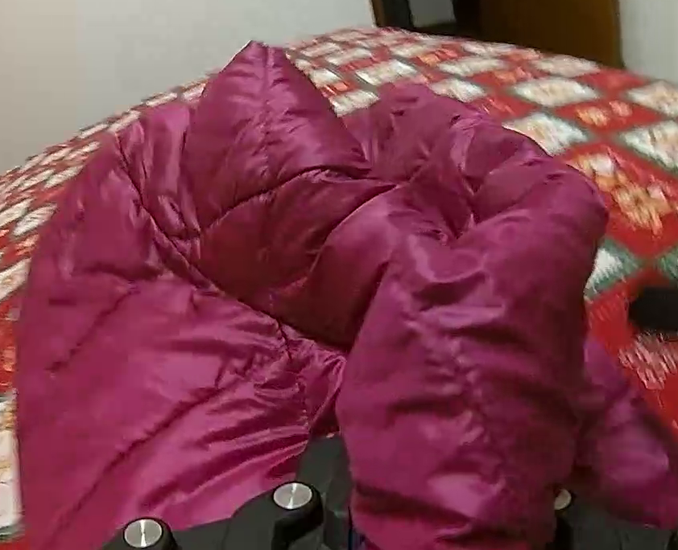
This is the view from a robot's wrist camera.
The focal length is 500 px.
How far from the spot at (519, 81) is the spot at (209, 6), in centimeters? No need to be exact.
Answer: roughly 183cm
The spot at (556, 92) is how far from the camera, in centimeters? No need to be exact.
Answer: roughly 49cm
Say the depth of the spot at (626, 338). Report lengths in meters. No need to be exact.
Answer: roughly 0.21m
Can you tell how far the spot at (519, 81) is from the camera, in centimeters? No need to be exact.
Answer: roughly 55cm
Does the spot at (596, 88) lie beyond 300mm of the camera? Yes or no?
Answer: yes
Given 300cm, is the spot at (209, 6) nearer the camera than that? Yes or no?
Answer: yes
